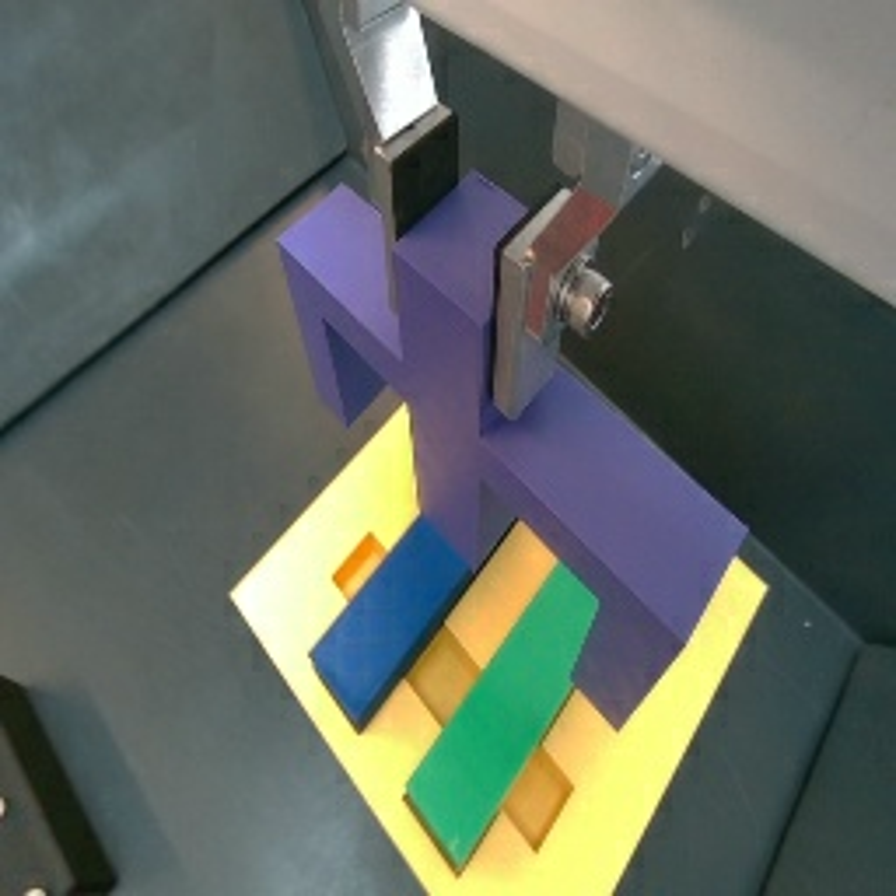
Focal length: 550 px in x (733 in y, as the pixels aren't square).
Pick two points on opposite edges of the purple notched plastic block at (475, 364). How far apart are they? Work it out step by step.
Real span ≈ 15.7 cm
Opposite edges: (329, 196), (697, 618)
Span in pixels = √((697 - 329)² + (618 - 196)²) = 560 px
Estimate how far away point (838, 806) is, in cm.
31.3
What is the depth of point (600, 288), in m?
0.12
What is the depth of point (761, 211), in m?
0.07
